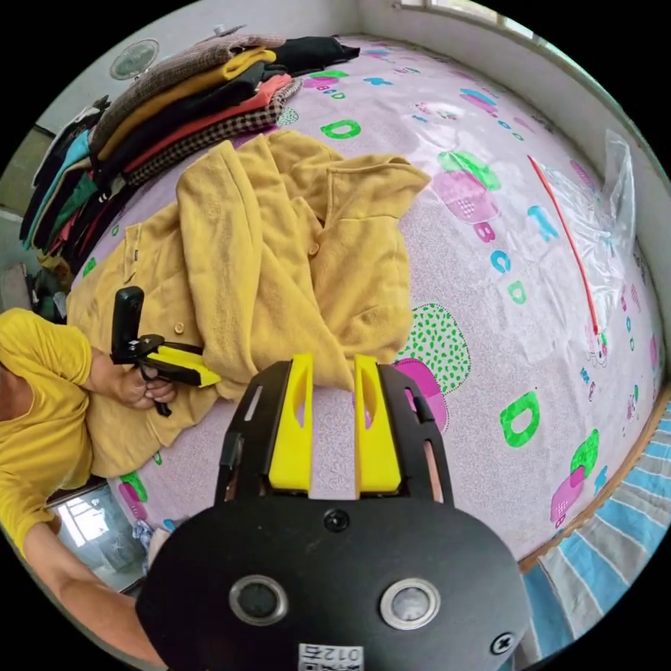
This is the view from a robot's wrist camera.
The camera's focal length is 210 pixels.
How far is the yellow long sleeve at (284,241) from me, looking through this camera?

37.4 cm

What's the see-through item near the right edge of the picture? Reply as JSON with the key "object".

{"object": "clear plastic bag with a red strip"}

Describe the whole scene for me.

A person in a yellow top is holding a black and yellow hand-held gripper over a yellow buttoned coat spread on a pale pink sheet printed with letters and colored shapes. A pile of folded clothes is stacked at the upper left, and a clear plastic bag with a red strip lies on the right. Another black gripper with yellow jaws is in the foreground.

I'd like the distance from the camera to the surface at (475,191).

40.6 cm

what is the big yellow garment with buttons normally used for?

It's worn over the upper body to keep warm.

